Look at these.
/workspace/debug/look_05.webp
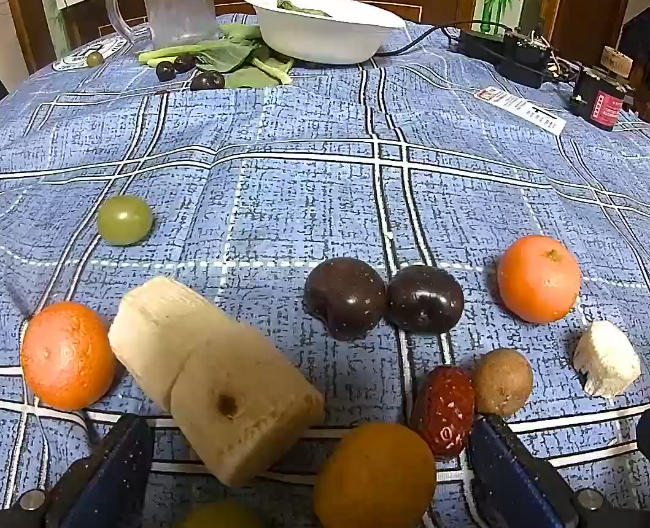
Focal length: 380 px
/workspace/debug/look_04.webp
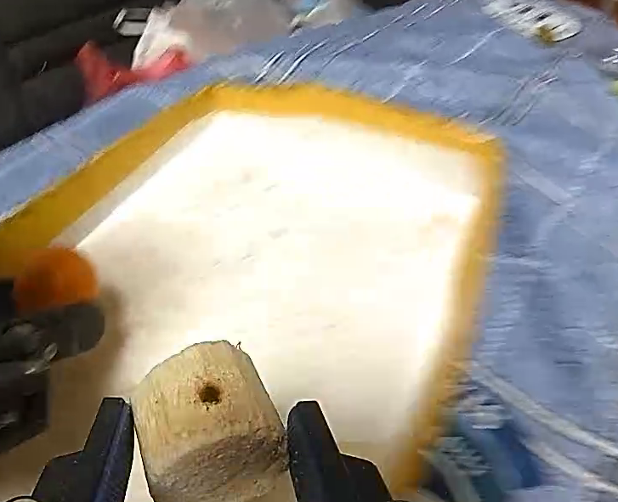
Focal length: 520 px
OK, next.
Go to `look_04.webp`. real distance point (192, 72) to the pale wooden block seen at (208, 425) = 33.5 cm
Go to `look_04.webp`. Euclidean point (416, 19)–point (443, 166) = 29.0 cm
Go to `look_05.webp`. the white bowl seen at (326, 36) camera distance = 27.4 cm
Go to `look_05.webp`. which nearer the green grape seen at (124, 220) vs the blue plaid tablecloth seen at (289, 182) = the green grape
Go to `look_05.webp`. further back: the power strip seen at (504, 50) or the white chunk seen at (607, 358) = the power strip
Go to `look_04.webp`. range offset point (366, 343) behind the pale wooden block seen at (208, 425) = 11.9 cm
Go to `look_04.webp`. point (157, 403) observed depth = 10.4 cm
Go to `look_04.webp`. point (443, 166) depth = 27.9 cm
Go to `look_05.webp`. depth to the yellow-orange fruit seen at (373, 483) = 7.2 cm
